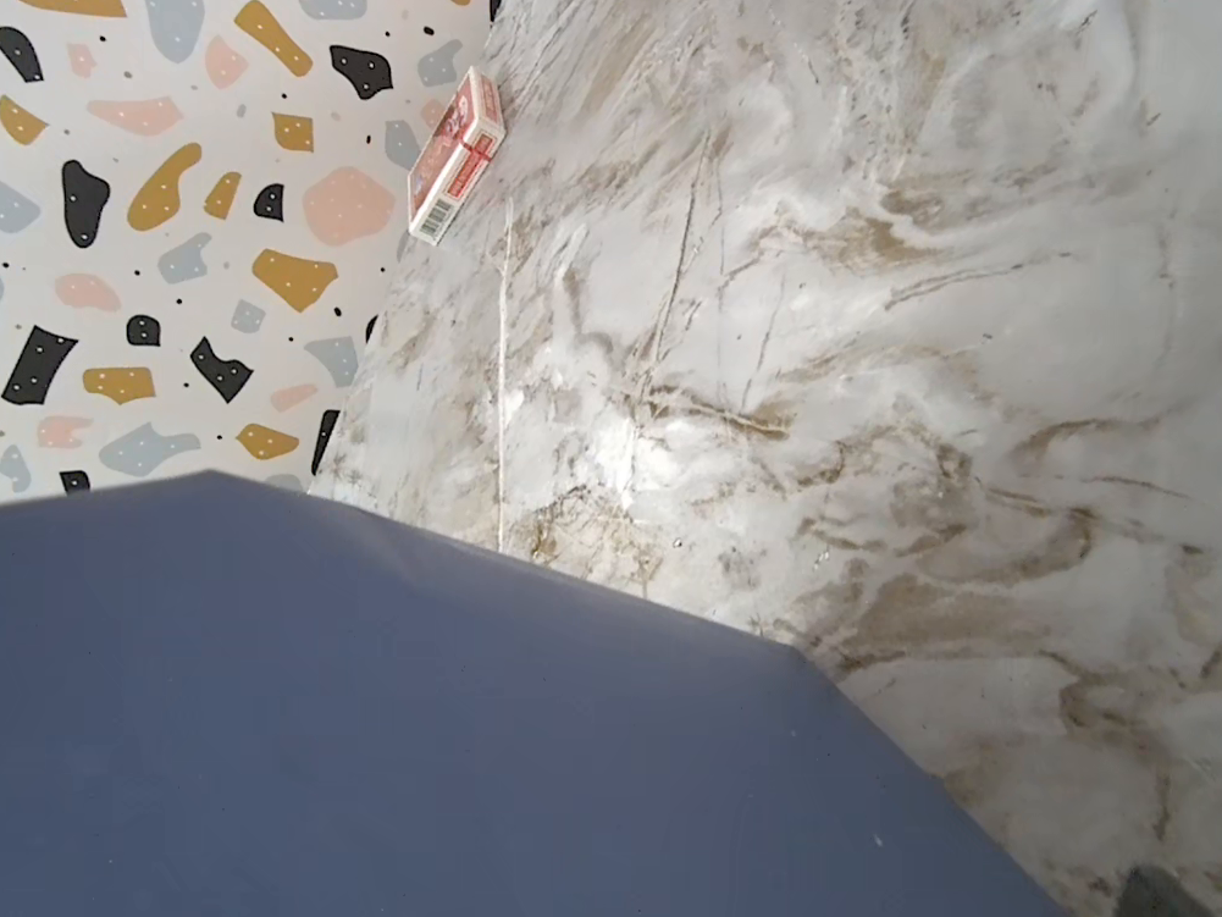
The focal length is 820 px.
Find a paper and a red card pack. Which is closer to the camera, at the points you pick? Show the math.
Paper: pixel (337, 834), depth ≈ 7.2 cm
Red card pack: pixel (459, 156), depth ≈ 49.6 cm
Compare the depths: 7.2 < 49.6
Closer: paper
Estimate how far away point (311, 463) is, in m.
0.67
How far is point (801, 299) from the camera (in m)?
0.26
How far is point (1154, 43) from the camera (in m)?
0.20
